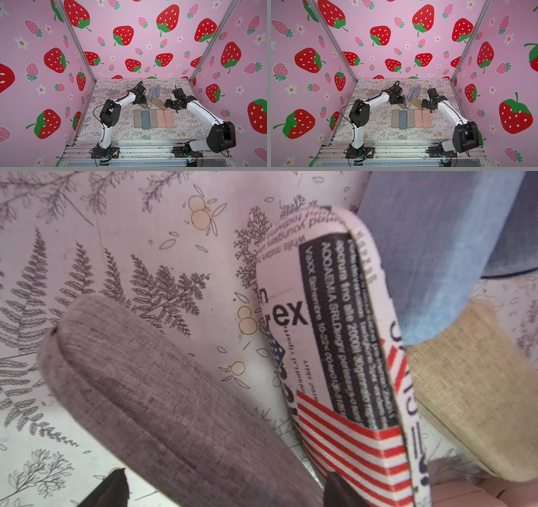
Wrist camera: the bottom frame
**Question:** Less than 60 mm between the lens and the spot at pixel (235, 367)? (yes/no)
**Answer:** no

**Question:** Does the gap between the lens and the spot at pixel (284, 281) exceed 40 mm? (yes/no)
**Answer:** yes

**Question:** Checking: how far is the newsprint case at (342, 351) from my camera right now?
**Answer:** 101 mm, roughly.

